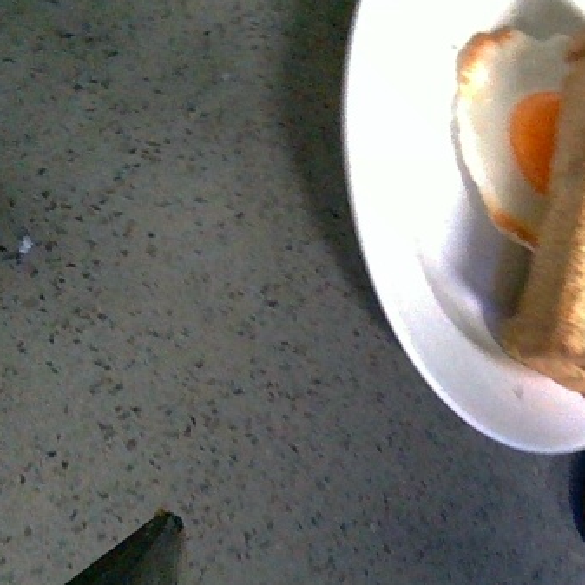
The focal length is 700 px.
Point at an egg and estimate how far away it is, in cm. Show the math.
Location: (525, 132)
Edge pixels: (490, 217), (517, 30)
Span in the image = sqrt((517 - 490)**2 + (217 - 30)**2) = 189 px
Physical span ~ 7.1 cm
Depth = focal length * physical span / span in the image = 700 * 7.1 / 189 = 26.3 cm
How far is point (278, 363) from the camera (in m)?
0.208
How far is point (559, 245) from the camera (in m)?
0.221
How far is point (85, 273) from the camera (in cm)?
17.1
